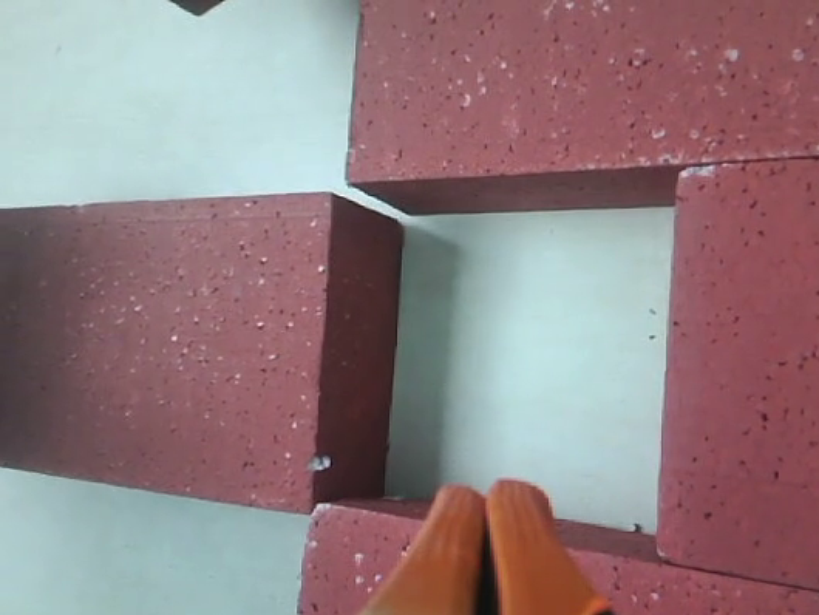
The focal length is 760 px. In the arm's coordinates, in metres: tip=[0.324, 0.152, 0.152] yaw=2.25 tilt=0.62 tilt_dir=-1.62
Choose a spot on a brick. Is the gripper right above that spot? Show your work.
Brick: at (197, 346)
Going straight down, the gripper lands at: (668, 466)
Gap right in the image ≈ -0.191 m
Gap up in the image ≈ 0.034 m
Image right, in the arm's axes = (cos(yaw), sin(yaw)) = (cos(2.25), sin(2.25)) = (-0.628, 0.778)
Image up, in the arm's axes = (-sin(yaw), cos(yaw)) = (-0.778, -0.628)
Move = gap right · image right + gap up · image up = -0.191 · (-0.628, 0.778) + 0.034 · (-0.778, -0.628) = (0.093, -0.170) m
New position = tip + move = (0.324, 0.152) + (0.093, -0.170) = (0.417, -0.018) m
Length of the move = √(0.093² + (-0.170)²) = 0.194 m
Lined up (within 0.02 m)? 0.194 ≥ 0.02, so no
